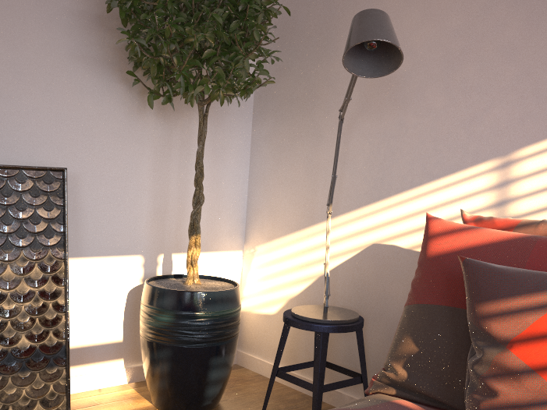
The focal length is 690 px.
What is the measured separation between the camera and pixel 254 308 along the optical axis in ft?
11.8

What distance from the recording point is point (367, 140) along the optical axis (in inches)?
119

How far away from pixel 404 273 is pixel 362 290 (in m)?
0.25

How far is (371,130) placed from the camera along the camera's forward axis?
300 centimetres

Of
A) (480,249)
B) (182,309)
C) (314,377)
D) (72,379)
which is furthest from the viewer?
(72,379)

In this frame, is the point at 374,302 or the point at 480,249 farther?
the point at 374,302

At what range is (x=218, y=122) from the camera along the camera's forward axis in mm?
3502

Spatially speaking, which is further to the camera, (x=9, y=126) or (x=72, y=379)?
(x=72, y=379)

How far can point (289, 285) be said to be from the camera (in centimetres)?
340

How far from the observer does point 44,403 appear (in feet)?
9.01

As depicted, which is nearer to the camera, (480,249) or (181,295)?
(480,249)

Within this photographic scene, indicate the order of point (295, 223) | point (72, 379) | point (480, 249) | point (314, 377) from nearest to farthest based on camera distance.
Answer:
point (480, 249) < point (314, 377) < point (72, 379) < point (295, 223)

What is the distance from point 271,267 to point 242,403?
0.72 m

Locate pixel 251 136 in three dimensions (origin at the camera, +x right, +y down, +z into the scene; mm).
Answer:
(-113, -361, 3640)

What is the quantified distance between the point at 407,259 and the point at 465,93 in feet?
2.33

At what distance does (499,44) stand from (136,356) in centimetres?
214

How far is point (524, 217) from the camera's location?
2.44 metres

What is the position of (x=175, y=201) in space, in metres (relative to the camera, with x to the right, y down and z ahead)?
(-0.47, -0.02, 3.38)

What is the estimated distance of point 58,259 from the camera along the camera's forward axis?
281cm

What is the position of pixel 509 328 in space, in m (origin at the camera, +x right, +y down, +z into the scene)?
(0.55, 0.29, 1.58)

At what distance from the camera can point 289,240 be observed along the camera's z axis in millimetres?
3407

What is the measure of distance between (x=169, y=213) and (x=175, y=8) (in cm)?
100

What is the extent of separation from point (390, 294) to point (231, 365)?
0.76 metres
